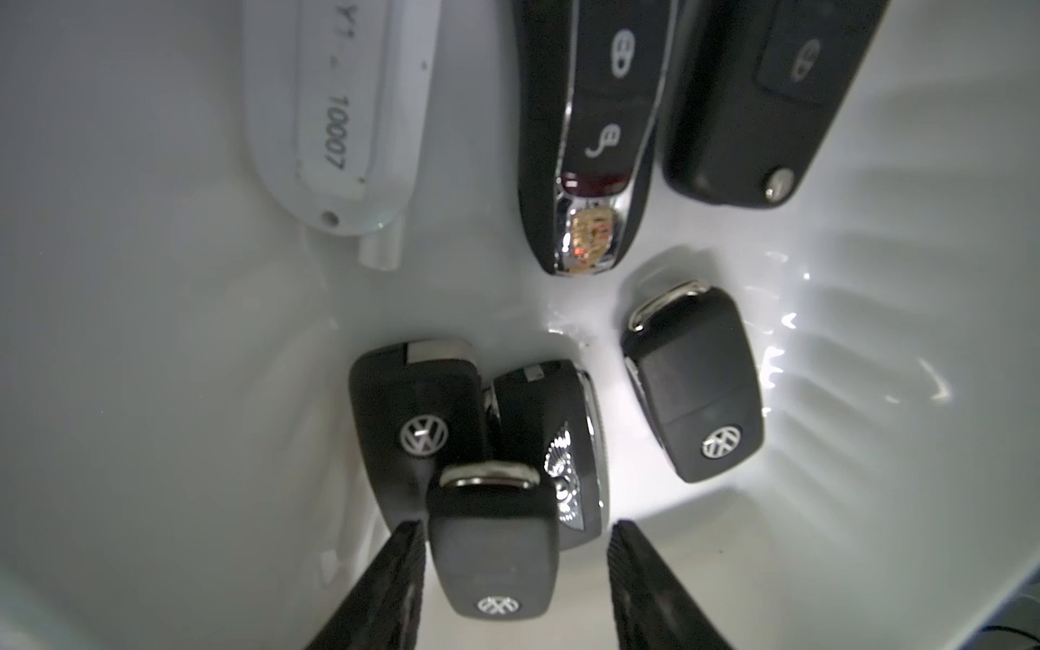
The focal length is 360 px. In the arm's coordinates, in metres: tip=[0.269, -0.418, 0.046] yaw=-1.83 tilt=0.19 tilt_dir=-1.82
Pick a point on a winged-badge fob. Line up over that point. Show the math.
Winged-badge fob: pixel (563, 444)
Spot straight below the gripper: (513, 536)
Offset right in the image ≈ 0.017 m
Offset up in the image ≈ 0.013 m
Image right, in the arm's axes = (cos(yaw), sin(yaw)) = (cos(-1.83), sin(-1.83)) = (-0.256, -0.967)
Image up, in the arm's axes = (-sin(yaw), cos(yaw)) = (0.967, -0.256)
Move = offset right × image right + offset up × image up = 0.017 × (-0.256, -0.967) + 0.013 × (0.967, -0.256) = (0.008, -0.020) m
Goal = tip + move = (0.269, -0.418) + (0.008, -0.020) = (0.277, -0.438) m
Length of the move = √(0.008² + (-0.020)²) = 0.022 m
Lined up before the move (within 0.02 m)? 0.022 ≥ 0.02, so no
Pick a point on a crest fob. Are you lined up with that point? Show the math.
Crest fob: pixel (591, 141)
Spot straight below the gripper: (513, 536)
Offset right in the image ≈ 0.017 m
Offset up in the image ≈ 0.086 m
Image right, in the arm's axes = (cos(yaw), sin(yaw)) = (cos(-1.83), sin(-1.83)) = (-0.256, -0.967)
Image up, in the arm's axes = (-sin(yaw), cos(yaw)) = (0.967, -0.256)
Move = offset right × image right + offset up × image up = 0.017 × (-0.256, -0.967) + 0.086 × (0.967, -0.256) = (0.079, -0.038) m
Goal = tip + move = (0.269, -0.418) + (0.079, -0.038) = (0.348, -0.456) m
Length of the move = √(0.079² + (-0.038)²) = 0.088 m
Lined up (within 0.02 m)? 0.088 ≥ 0.02, so no
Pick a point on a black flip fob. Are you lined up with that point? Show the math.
Black flip fob: pixel (755, 101)
Spot straight below the gripper: (513, 536)
Offset right in the image ≈ 0.052 m
Offset up in the image ≈ 0.093 m
Image right, in the arm's axes = (cos(yaw), sin(yaw)) = (cos(-1.83), sin(-1.83)) = (-0.256, -0.967)
Image up, in the arm's axes = (-sin(yaw), cos(yaw)) = (0.967, -0.256)
Move = offset right × image right + offset up × image up = 0.052 × (-0.256, -0.967) + 0.093 × (0.967, -0.256) = (0.077, -0.074) m
Goal = tip + move = (0.269, -0.418) + (0.077, -0.074) = (0.346, -0.492) m
Length of the move = √(0.077² + (-0.074)²) = 0.107 m
Lined up (within 0.02 m)? 0.107 ≥ 0.02, so no
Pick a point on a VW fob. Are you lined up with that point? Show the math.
VW fob: pixel (416, 416)
Spot straight below the gripper: (513, 536)
Offset right in the image ≈ -0.023 m
Offset up in the image ≈ 0.027 m
Image right, in the arm's axes = (cos(yaw), sin(yaw)) = (cos(-1.83), sin(-1.83)) = (-0.256, -0.967)
Image up, in the arm's axes = (-sin(yaw), cos(yaw)) = (0.967, -0.256)
Move = offset right × image right + offset up × image up = -0.023 × (-0.256, -0.967) + 0.027 × (0.967, -0.256) = (0.032, 0.015) m
Goal = tip + move = (0.269, -0.418) + (0.032, 0.015) = (0.301, -0.403) m
Length of the move = √(0.032² + 0.015²) = 0.035 m
Lined up (within 0.02 m)? 0.035 ≥ 0.02, so no
